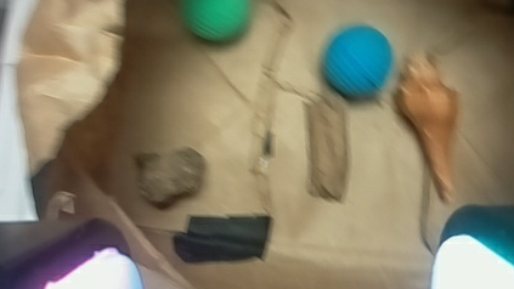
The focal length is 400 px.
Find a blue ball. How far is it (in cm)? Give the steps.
Location: (360, 56)
Opposite edges: (323, 61), (391, 61)
Size in pixels = 391 - 323 = 68 px
True size ~ 3.8 cm
Depth = focal length * true size / size in pixels = 400 * 3.8 / 68 = 22.4 cm
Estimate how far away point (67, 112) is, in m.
0.13
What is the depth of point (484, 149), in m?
0.24
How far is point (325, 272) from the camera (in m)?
0.23
